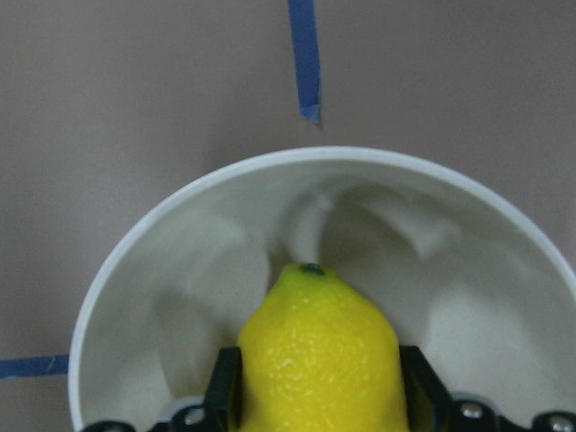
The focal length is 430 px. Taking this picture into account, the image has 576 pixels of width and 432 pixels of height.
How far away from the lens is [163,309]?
0.522 feet

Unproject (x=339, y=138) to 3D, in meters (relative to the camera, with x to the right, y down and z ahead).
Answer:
(0.021, -0.032, 0.176)

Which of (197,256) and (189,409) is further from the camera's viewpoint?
(197,256)

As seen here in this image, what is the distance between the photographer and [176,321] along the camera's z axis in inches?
6.59

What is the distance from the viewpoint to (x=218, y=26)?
0.558 ft

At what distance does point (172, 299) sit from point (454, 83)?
0.450 feet

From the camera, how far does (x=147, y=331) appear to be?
15.2 centimetres

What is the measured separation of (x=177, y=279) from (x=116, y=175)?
0.189ft

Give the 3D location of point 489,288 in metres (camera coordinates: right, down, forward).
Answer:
(0.070, 0.025, 0.150)

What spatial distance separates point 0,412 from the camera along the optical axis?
21.5 cm

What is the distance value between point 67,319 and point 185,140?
4.04 inches

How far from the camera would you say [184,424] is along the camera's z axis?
0.106 metres

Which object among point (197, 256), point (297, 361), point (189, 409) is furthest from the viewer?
point (197, 256)

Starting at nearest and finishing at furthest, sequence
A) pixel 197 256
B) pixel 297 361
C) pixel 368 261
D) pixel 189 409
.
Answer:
1. pixel 189 409
2. pixel 297 361
3. pixel 197 256
4. pixel 368 261

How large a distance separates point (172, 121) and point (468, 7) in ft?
0.408

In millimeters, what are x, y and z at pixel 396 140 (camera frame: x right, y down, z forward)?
(44, -31, 175)

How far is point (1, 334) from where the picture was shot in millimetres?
205

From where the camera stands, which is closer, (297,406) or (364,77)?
(297,406)

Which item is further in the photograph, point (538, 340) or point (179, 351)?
point (179, 351)

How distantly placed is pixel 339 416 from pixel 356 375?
13mm

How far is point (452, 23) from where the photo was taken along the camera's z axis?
165mm

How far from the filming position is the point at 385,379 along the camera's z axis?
0.132 meters

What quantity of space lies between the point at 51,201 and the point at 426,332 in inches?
6.80
